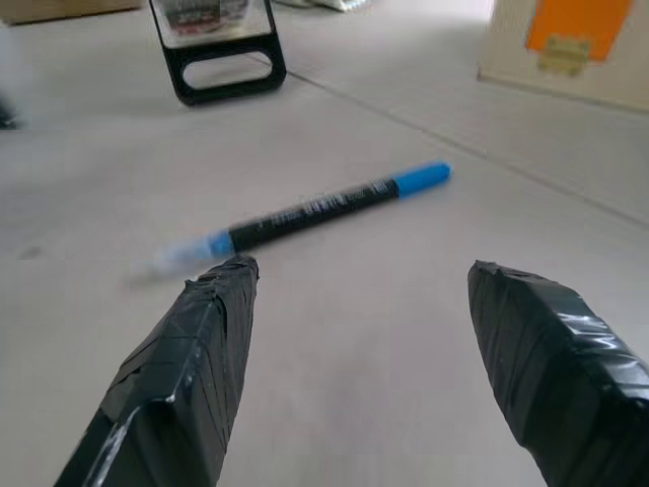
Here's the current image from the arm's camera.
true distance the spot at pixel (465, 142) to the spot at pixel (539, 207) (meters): 0.060
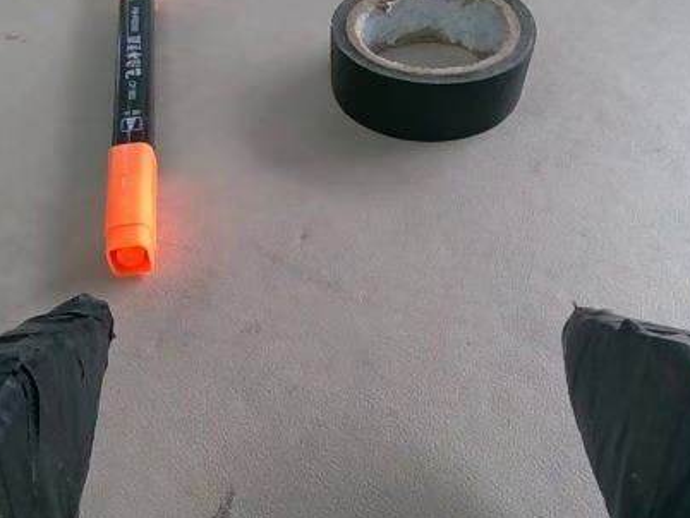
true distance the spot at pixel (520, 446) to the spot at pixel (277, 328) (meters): 0.050
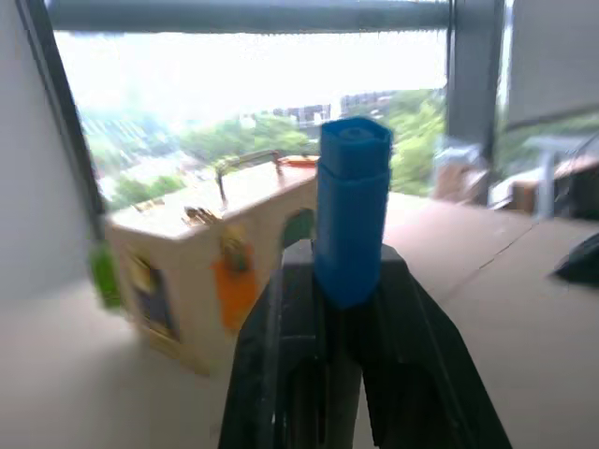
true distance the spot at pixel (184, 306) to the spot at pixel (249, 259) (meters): 0.063
